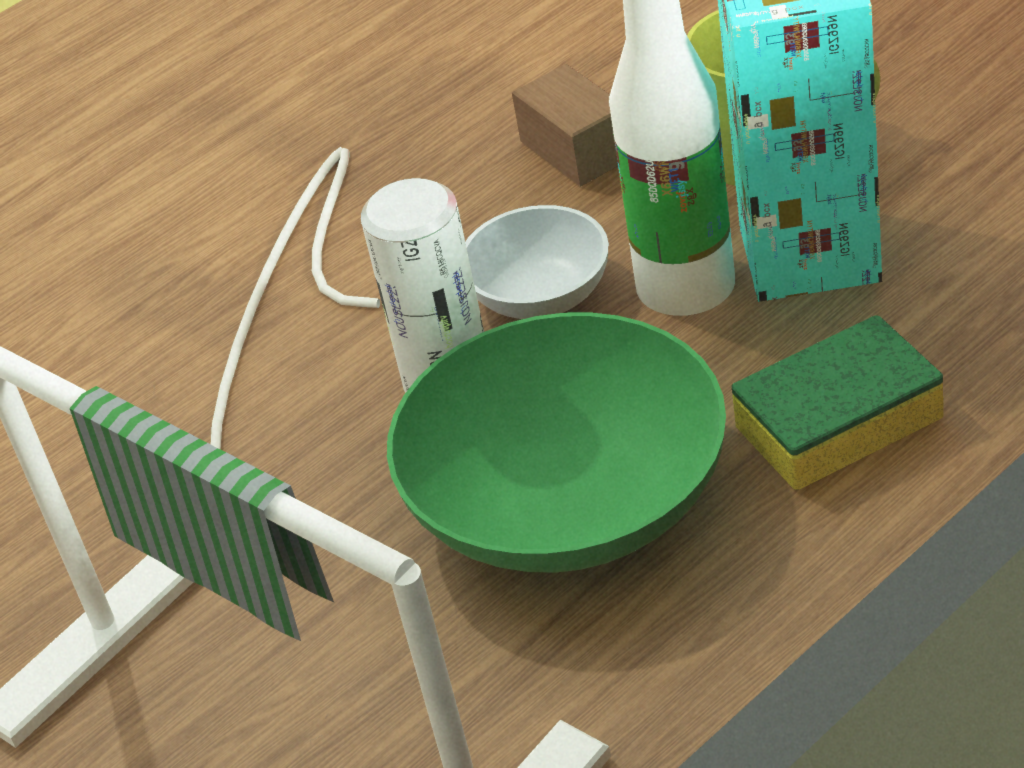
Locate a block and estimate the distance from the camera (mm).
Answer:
[567,123], 1327 mm

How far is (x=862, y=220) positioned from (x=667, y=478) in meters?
0.199

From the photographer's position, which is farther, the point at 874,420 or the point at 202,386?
the point at 202,386

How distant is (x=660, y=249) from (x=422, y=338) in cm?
15.1

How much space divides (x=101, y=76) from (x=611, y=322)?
0.538m

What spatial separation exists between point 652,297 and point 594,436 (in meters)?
0.113

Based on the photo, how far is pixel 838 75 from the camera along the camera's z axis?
1.134 metres

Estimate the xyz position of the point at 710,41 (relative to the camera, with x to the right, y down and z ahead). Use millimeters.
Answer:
(126, -217, 1327)

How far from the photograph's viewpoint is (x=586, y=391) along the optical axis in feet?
3.883

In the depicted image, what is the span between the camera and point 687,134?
1154mm

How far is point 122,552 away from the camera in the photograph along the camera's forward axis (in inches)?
45.94

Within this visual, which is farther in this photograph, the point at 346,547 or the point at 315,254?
the point at 315,254

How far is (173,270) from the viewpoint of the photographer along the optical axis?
1346 millimetres

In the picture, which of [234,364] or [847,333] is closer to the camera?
[847,333]

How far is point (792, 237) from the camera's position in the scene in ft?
3.962

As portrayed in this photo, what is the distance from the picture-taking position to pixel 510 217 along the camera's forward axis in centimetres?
128.6

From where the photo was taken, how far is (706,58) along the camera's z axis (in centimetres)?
133.1

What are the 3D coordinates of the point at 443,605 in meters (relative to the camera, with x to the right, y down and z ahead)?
(-0.036, 0.117, 1.102)
